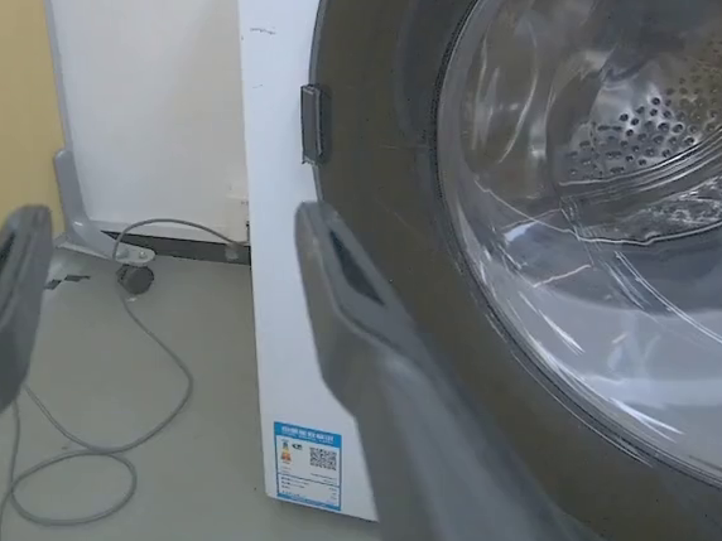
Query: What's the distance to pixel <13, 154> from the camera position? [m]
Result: Depth: 0.98 metres.
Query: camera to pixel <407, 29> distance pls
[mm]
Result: The depth is 439 millimetres.
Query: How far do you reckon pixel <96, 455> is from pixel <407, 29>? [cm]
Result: Looks like 67 centimetres.
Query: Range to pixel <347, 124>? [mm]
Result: About 467 millimetres.
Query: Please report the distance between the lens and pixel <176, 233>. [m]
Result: I'd say 1.24 metres.
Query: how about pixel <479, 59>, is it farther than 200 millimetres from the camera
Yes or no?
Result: Yes
